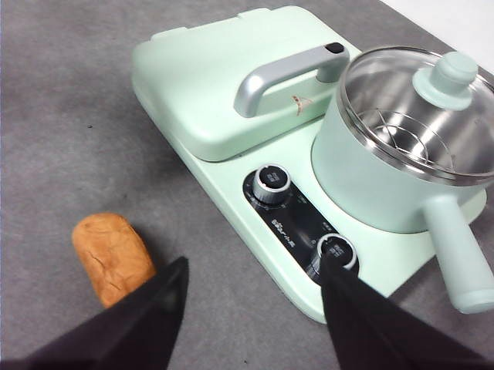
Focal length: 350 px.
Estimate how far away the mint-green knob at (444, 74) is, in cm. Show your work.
Physical span ~ 4.2 cm
Edge pixels: (438, 106), (450, 52)
Span in pixels = sqrt((450 - 438)**2 + (106 - 52)**2) = 55 px
Depth = focal length * physical span / span in pixels = 350 * 4.2 / 55 = 26.7 cm
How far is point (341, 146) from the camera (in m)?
0.297
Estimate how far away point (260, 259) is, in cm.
30.7
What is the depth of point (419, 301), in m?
0.349
